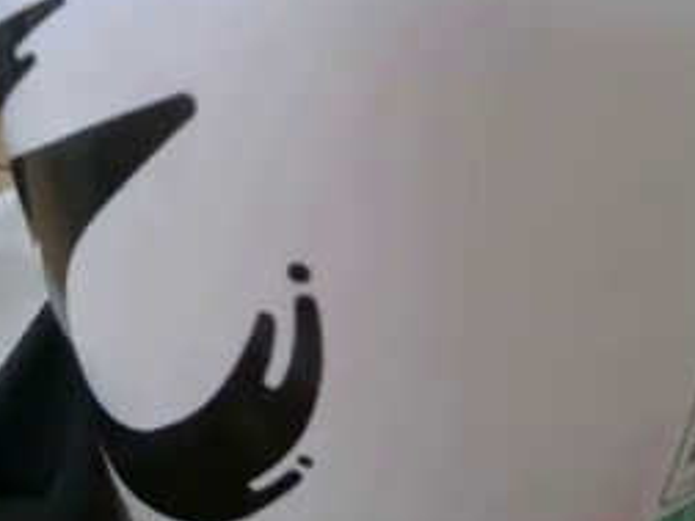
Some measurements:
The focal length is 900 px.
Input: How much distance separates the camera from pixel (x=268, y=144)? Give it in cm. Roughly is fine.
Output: 6
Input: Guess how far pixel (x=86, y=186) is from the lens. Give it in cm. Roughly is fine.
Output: 7
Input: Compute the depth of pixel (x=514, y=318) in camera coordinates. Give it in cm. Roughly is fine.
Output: 6
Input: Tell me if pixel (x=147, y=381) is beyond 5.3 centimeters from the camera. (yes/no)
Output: Yes
